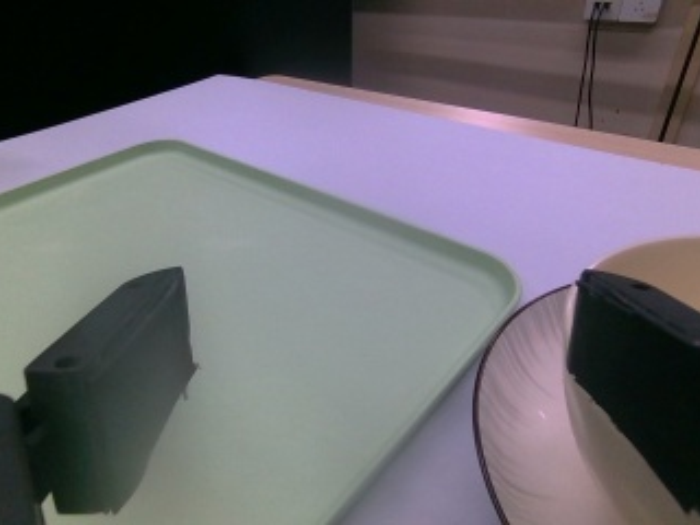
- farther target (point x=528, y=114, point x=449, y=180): Point x=528, y=114
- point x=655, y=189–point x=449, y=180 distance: 14.5 cm
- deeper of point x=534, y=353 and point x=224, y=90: Point x=224, y=90
